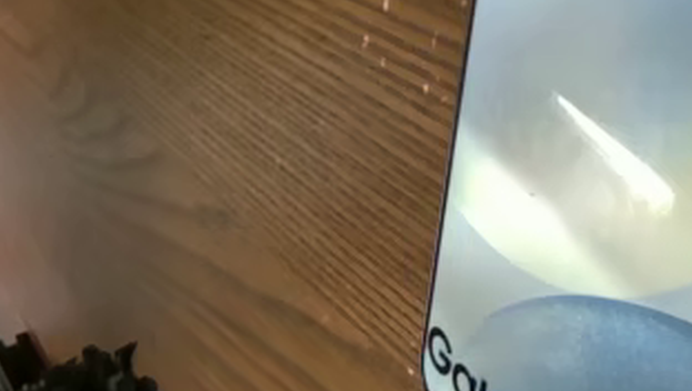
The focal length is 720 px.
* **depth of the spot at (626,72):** 9 cm.
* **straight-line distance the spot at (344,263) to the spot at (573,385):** 8 cm.
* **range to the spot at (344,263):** 18 cm.
